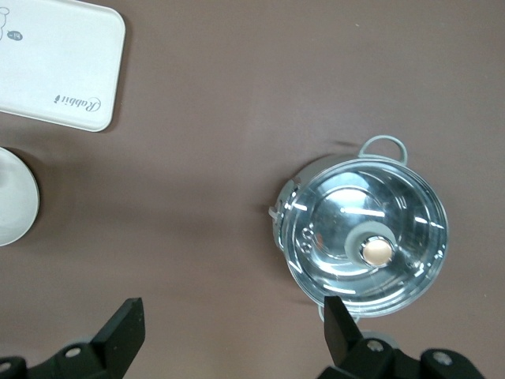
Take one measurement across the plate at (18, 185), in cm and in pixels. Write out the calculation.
Real span ≈ 15.1 cm
Opposite edges: (19, 159), (19, 238)
Span in the image = 238 − 159 = 79 px
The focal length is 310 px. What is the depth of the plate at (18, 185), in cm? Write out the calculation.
Distance = focal length × real span ÷ span in the image = 310 × 15.1 ÷ 79 = 59.3 cm
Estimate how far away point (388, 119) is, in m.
0.554
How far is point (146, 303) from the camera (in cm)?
61.5
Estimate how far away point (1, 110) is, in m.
0.570
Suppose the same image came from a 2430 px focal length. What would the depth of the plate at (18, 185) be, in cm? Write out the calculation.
Distance = focal length × real span ÷ span in the image = 2430 × 15.1 ÷ 79 = 464.5 cm
